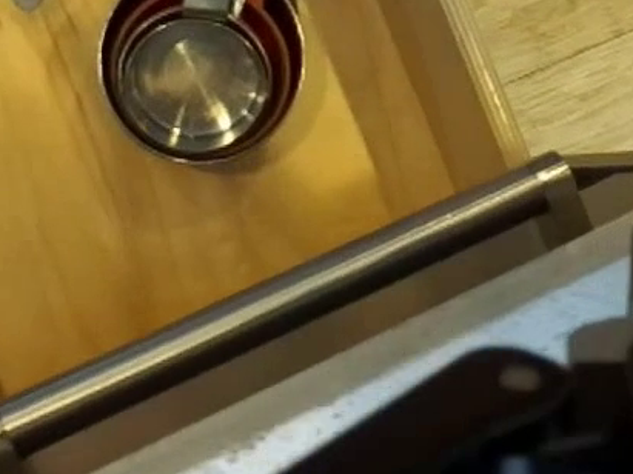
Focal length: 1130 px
1. What's the depth of the spot at pixel column 450, row 37 in this frame? Answer in a sentence.
The range from the camera to the spot at pixel column 450, row 37 is 0.468 m.
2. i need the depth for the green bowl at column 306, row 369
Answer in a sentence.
I'd need a view that shows the green bowl, and this one doesn't.
3. Locate the open drawer and estimate the distance from the camera (metres).
column 14, row 210, 0.514 m
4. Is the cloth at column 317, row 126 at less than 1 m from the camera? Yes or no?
This photo doesn't show any cloth.
5. How much distance separates the camera from the spot at pixel column 576, row 197? Answer in a sentence.
From the viewpoint of this photo, the spot at pixel column 576, row 197 is 0.316 m away.
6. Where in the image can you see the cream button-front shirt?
This image doesn't seem to have a cream button-front shirt in it.
